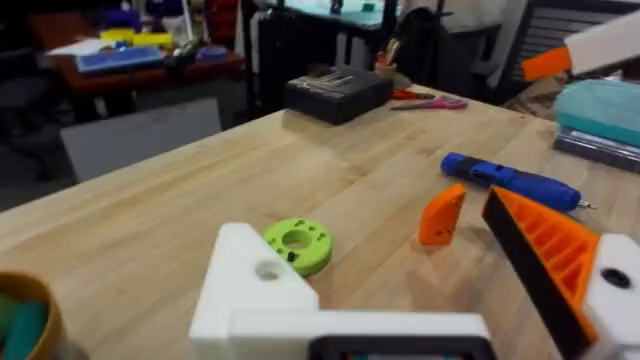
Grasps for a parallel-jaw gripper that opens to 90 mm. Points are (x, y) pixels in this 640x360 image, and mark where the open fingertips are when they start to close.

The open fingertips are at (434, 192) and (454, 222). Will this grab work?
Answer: Yes

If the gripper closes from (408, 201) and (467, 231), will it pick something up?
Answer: No

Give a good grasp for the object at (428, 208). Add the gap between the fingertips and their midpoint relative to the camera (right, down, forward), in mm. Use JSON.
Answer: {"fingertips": [[420, 199], [470, 216]], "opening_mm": 63, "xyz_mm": [162, 30, 461]}

